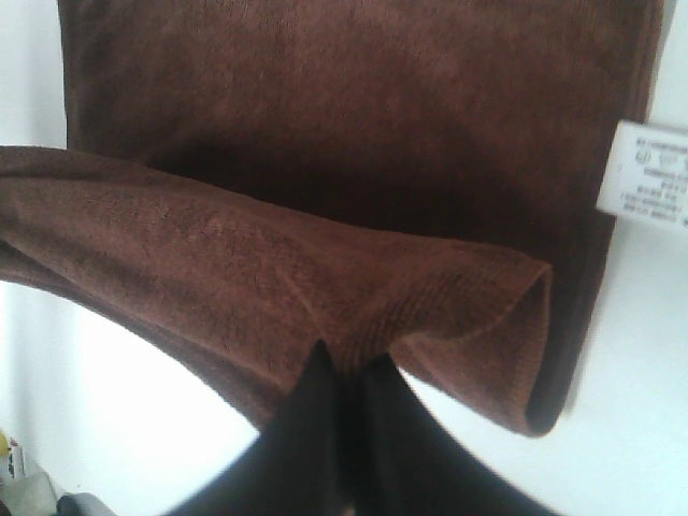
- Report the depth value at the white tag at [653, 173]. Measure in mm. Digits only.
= 156
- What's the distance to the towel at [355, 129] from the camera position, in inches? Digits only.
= 8.3
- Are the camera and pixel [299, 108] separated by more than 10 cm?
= yes
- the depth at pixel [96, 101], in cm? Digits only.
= 30.8
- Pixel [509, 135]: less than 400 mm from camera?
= yes
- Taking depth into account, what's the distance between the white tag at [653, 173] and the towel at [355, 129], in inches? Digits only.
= 4.1
